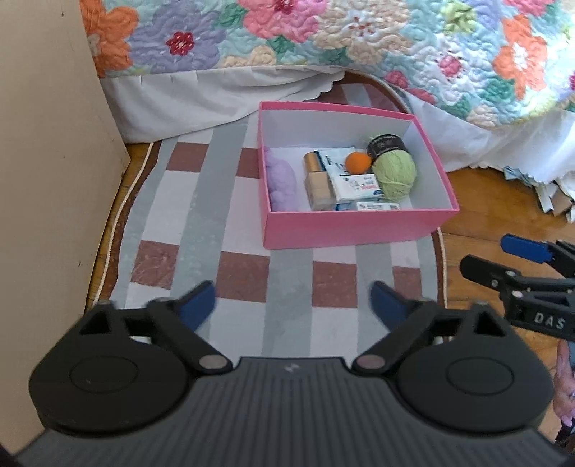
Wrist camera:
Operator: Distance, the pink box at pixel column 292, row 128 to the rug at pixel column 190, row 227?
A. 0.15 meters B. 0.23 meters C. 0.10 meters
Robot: B.
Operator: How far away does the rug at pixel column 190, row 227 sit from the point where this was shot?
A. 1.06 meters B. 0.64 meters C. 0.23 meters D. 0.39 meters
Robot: D.
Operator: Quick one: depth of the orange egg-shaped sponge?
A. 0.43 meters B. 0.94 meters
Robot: A.
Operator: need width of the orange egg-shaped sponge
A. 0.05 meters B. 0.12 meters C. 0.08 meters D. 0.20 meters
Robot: A.
